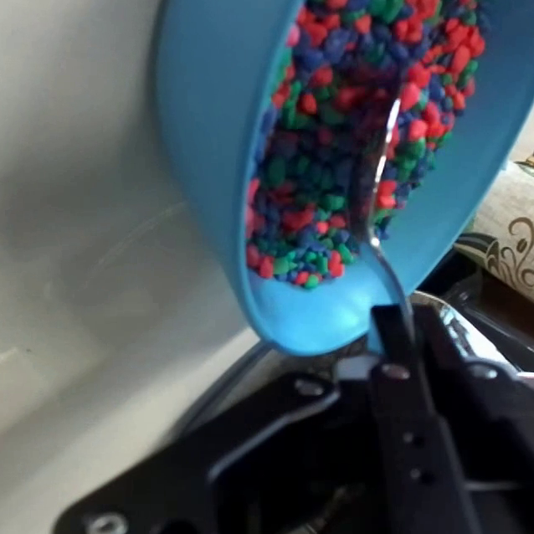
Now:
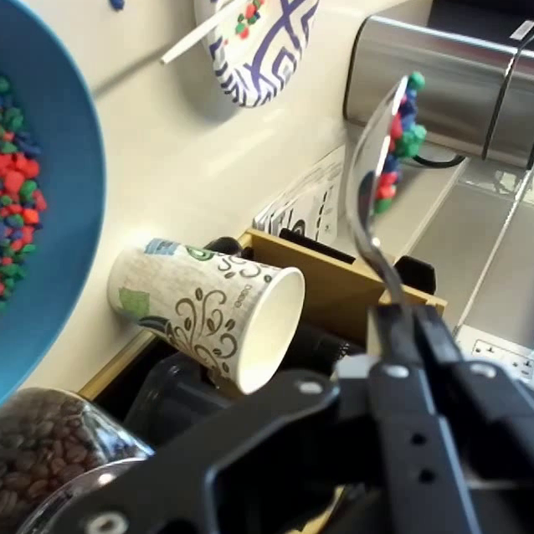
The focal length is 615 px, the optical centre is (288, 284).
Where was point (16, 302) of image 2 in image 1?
[424, 192]
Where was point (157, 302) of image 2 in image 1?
[486, 219]
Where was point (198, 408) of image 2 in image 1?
[488, 337]
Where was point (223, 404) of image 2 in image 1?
[514, 338]
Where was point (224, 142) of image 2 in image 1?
out of view
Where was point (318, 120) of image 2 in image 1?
out of view
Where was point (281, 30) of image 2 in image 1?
out of view
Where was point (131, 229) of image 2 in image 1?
hidden
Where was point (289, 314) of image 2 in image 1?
out of view
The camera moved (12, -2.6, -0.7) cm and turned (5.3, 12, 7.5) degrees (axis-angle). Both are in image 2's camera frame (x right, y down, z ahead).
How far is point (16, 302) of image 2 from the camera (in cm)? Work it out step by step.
In image 1: (424, 192)
Lens distortion: small
With the camera's turn undone = (424, 192) rotated by (-5.3, -12, -7.5) degrees = (284, 243)
Disparity in x = 284 - 16 = 268 px
Pixels from centre = 284 - 288 = -4 px
Depth = (focal length * move right - pixels from centre * move ahead) / disparity = (615 * 12 - (-4) * (-0.7)) / 268 = (7380 - 2.8) / 268 = 7377.2 / 268 = 27.5 cm
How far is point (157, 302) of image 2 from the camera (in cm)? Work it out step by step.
In image 1: (486, 219)
Lens distortion: small
With the camera's turn undone = (486, 219) rotated by (-5.3, -12, -7.5) degrees = (344, 262)
Disparity in x = 344 - 157 = 187 px
Pixels from centre = 344 - 288 = 56 px
Depth = (focal length * move right - pixels from centre * move ahead) / disparity = (615 * 12 - 56 * (-0.7)) / 187 = (7380 - (-39.2)) / 187 = 7419.2 / 187 = 39.7 cm
